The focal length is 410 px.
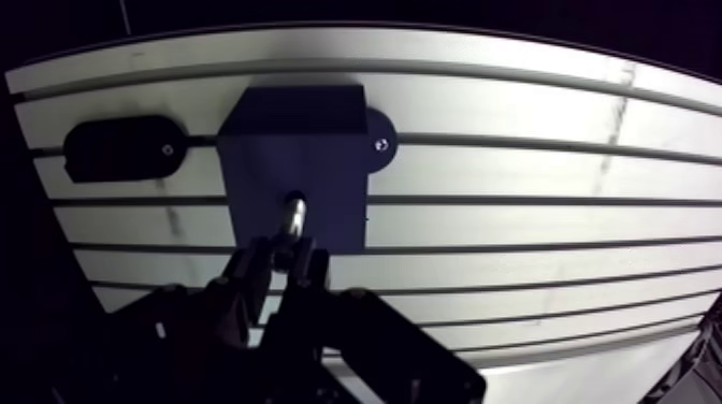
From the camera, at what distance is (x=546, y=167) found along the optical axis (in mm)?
286

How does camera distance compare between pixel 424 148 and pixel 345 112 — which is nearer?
pixel 345 112

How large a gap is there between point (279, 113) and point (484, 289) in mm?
256

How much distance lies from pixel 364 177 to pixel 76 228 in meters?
0.277

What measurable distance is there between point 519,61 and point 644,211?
0.204 metres

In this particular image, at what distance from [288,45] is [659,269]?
0.434 metres

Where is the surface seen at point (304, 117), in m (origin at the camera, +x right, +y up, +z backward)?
(-0.027, 0.049, -0.207)

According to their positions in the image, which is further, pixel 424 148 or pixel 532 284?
pixel 532 284

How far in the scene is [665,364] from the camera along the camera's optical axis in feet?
1.600

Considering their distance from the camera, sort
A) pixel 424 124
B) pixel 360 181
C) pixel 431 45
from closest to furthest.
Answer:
pixel 360 181 → pixel 431 45 → pixel 424 124

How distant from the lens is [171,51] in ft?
0.740

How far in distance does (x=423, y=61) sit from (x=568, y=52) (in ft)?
0.328

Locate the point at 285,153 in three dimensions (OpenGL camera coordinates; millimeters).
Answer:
(-35, 29, -197)

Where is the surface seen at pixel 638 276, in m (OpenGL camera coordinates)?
(0.313, -0.070, -0.375)

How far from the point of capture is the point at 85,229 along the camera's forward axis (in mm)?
308

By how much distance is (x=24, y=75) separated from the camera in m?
0.220

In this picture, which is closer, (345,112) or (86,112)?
(345,112)

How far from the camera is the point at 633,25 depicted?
0.218m

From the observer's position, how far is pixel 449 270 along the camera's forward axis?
34.7 cm

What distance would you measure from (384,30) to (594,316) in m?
0.387

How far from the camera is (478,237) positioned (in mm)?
326

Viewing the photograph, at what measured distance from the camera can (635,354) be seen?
45.3 cm

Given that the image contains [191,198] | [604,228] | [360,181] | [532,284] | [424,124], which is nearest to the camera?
[360,181]
